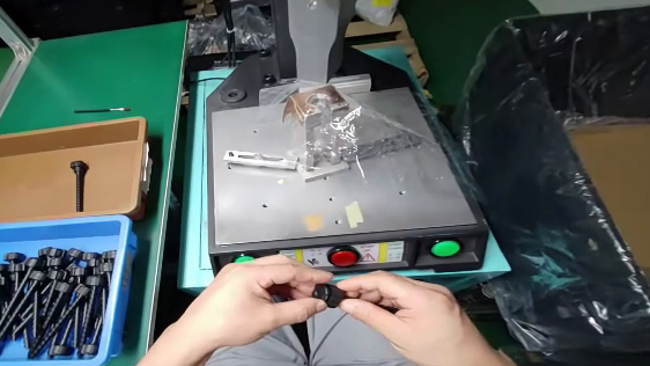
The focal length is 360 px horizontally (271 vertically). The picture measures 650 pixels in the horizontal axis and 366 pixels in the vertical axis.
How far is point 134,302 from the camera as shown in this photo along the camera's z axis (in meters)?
0.43

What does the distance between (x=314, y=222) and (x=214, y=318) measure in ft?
0.94

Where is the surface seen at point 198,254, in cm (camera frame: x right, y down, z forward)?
(-21.7, 16.3, 57.6)

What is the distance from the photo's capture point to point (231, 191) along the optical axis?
1.842ft

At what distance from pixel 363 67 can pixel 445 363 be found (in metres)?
0.68

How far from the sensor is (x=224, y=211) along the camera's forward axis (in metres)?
0.54

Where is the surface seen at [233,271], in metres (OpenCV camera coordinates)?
(-0.074, 0.095, 0.275)

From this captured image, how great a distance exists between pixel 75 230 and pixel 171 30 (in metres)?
0.72

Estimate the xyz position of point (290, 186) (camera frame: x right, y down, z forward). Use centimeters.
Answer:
(-5.7, 1.0, 57.1)

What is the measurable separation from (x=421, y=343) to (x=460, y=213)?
0.30 m

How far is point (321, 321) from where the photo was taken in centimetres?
59.8

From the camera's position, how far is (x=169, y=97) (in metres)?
0.70

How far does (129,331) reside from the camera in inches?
16.02

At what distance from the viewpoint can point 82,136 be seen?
0.58m

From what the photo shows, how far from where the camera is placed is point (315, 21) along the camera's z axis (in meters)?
0.34

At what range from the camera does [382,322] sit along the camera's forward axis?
1.000 feet
